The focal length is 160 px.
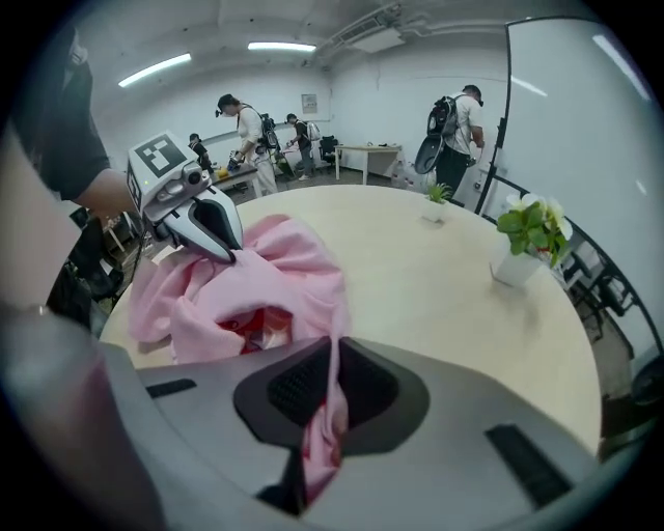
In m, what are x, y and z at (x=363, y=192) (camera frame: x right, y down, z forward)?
(0.085, -0.224, 0.479)

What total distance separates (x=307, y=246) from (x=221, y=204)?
0.14 m

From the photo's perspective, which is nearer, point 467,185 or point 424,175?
point 467,185

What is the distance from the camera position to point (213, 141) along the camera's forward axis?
255.2 centimetres

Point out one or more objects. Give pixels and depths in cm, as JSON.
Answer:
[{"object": "round table", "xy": [415, 279], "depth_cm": 20.4}]

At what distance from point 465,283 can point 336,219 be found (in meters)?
0.27

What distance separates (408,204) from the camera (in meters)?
0.40

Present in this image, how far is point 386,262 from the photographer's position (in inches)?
9.06

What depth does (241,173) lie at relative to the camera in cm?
104.7

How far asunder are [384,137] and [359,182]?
115.3 centimetres

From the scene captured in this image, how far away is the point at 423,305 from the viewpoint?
0.567ft

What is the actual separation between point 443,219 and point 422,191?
2.70 metres

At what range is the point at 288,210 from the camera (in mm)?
392

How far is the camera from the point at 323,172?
406.5 cm

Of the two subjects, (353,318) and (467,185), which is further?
(467,185)

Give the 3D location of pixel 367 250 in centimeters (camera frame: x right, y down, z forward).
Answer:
(5.0, -1.8, 25.3)

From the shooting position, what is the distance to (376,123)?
275.2 centimetres

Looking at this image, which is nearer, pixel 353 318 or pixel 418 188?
pixel 353 318
